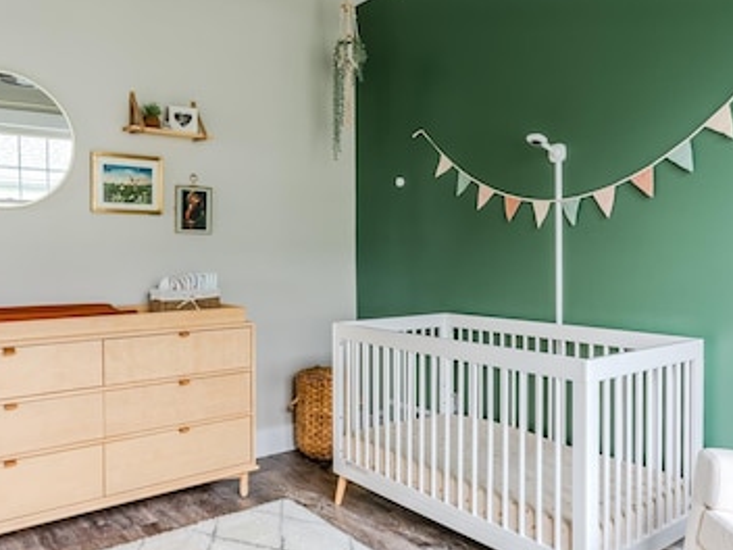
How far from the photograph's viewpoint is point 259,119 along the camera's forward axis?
11.6 ft

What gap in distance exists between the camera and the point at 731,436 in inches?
90.2

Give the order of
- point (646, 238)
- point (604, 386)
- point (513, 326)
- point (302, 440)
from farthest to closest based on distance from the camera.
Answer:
point (302, 440) → point (513, 326) → point (646, 238) → point (604, 386)

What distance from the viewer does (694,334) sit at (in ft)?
7.77

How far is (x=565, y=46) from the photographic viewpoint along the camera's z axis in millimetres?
2745

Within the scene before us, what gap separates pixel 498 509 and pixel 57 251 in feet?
7.16

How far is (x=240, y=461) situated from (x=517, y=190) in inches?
70.3

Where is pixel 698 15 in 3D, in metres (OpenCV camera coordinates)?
(1.20, -0.94, 2.30)

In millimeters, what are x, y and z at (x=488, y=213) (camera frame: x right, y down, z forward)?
(594, -300, 3116)

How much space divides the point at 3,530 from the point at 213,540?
767 mm

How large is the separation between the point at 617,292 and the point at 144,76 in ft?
7.86

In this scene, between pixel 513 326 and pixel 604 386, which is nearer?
pixel 604 386

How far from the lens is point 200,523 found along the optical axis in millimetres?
2643

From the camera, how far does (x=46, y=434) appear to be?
250 centimetres

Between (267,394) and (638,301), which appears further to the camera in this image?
(267,394)

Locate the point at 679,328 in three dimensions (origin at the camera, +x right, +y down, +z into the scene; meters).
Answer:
(1.18, 0.20, 2.41)

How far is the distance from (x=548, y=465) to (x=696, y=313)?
0.78 m

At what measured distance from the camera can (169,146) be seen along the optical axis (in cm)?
322

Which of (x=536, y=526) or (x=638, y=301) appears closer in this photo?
(x=536, y=526)

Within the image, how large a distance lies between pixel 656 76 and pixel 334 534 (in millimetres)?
2158

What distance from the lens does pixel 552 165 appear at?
2806mm

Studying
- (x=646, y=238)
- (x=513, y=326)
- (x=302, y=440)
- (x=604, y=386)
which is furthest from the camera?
(x=302, y=440)

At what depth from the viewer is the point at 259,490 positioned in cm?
305
